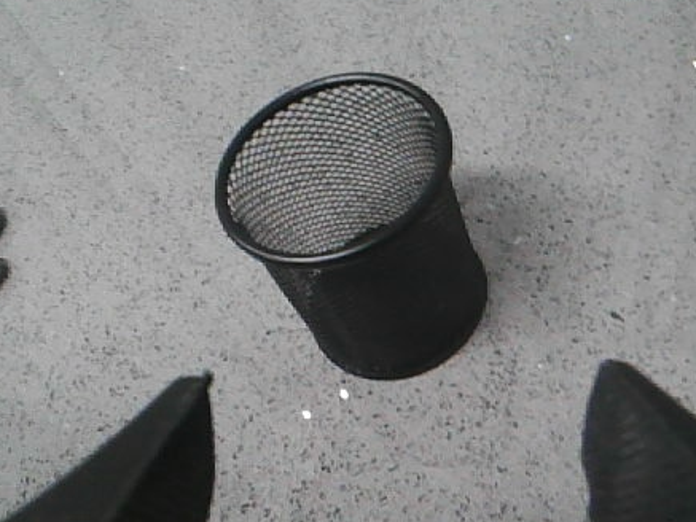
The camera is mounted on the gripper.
Operator: Guess how far the spot at pixel <464, 449> is from the lens. No need to be exact. Tell me briefly.
Robot: Maybe 30cm.
Operator: Give me the direct distance from the spot at pixel <596, 460> to the spot at pixel <464, 449>. No need to be exact. Tell me briefly.
Robot: About 20cm.
Operator: At what distance from the camera does the spot at pixel <344, 234> appear? No need to be exact. Tell me briefly.
Robot: Close to 37cm.
Operator: Is the spot at pixel <672, 113> less than 80cm from the camera? (yes/no)
Robot: Yes
